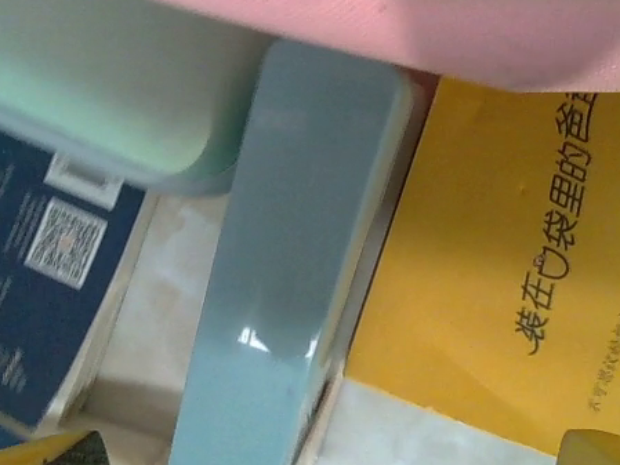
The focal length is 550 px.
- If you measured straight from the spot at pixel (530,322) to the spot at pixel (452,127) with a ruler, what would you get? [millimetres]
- Roughly 63 millimetres
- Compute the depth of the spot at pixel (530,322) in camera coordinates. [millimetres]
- Roughly 158 millimetres
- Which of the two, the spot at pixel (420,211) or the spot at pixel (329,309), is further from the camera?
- The spot at pixel (420,211)
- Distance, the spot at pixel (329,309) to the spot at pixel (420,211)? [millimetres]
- Roughly 50 millimetres
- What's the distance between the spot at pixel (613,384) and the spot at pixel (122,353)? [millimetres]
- Roughly 168 millimetres
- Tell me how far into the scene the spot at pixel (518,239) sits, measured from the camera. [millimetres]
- Roughly 159 millimetres
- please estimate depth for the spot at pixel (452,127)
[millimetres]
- Roughly 164 millimetres
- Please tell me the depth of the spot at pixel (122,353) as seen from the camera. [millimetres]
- Roughly 205 millimetres
